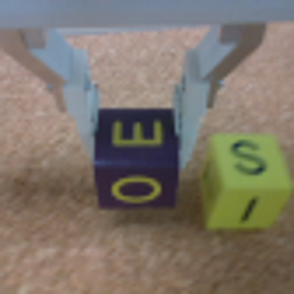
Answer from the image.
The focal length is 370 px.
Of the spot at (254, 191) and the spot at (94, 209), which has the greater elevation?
The spot at (254, 191).
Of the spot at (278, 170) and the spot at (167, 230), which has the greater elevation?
The spot at (278, 170).
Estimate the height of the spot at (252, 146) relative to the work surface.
0.035 m.
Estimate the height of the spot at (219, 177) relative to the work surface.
0.032 m.
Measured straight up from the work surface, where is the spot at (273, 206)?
0.021 m.
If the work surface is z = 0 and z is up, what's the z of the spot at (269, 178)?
0.035 m.
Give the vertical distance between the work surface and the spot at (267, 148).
0.035 m.
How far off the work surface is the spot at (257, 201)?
0.024 m.
